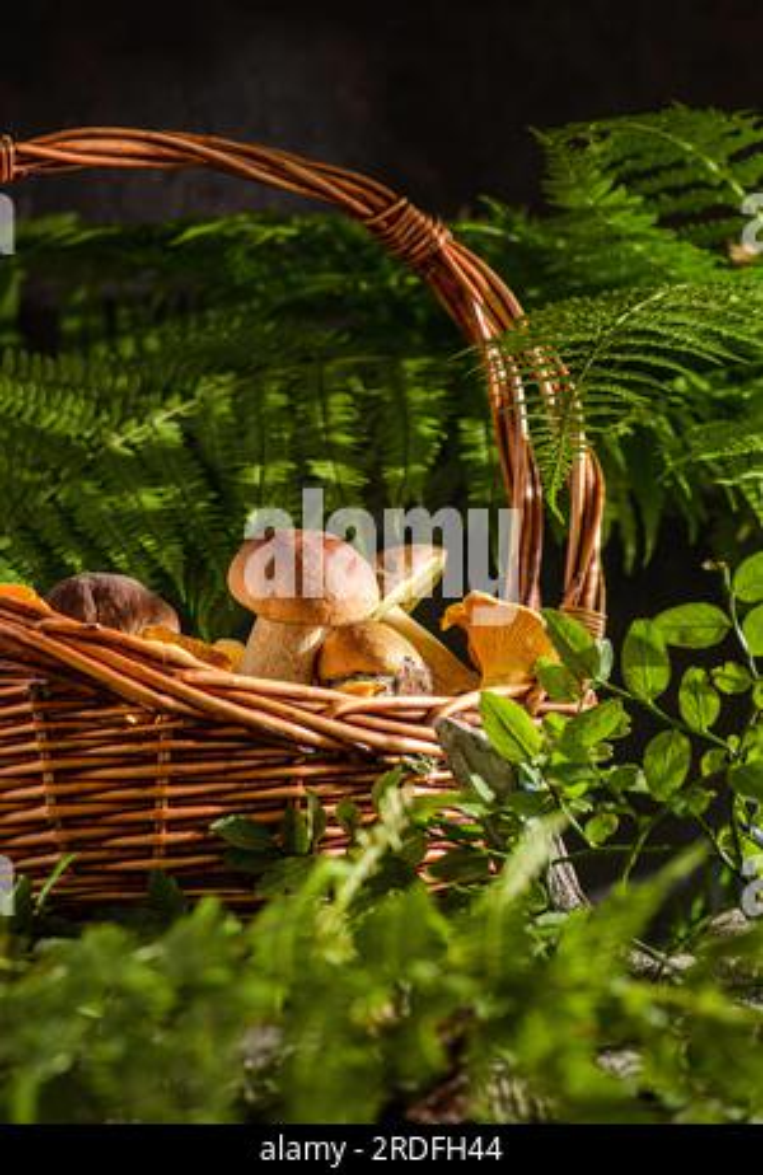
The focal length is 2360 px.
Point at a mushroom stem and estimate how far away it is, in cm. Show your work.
Position in the image: (433, 654)
Opposite edges: (390, 609), (469, 690)
Size in the image = sqrt((469 - 390)^2 + (690 - 609)^2) = 113 px
Real size ≈ 5.9 cm
Distance from the camera = focal length * real size / size in the image = 2360 * 5.9 / 113 = 123.2 cm
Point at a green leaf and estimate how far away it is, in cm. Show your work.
Position in the image: (693, 624)
Opposite edges: (654, 624), (731, 624)
Size in the image = 731 - 654 = 77 px
Real size ≈ 3.4 cm
Distance from the camera = focal length * real size / size in the image = 2360 * 3.4 / 77 = 104.2 cm
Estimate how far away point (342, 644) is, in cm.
115.6
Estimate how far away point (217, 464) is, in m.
1.567
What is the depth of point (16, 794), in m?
1.089
